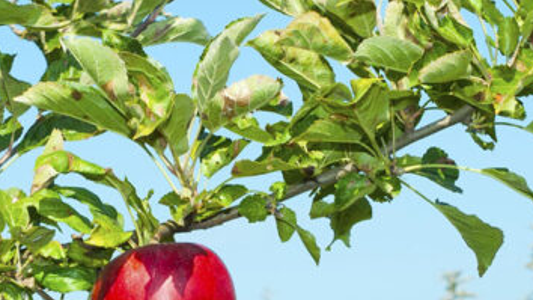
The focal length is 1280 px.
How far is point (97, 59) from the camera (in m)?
0.63
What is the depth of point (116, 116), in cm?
65.4
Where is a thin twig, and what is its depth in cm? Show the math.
Position in the image: (315, 181)
Endpoints: (158, 238), (472, 115)
Size in pixels = sqrt((472 - 158)^2 + (238 - 115)^2) = 337 px
Real size: about 18.4 cm
Depth = focal length * real size / size in pixels = 1280 * 18.4 / 337 = 69.9 cm
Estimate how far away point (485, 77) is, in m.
0.67
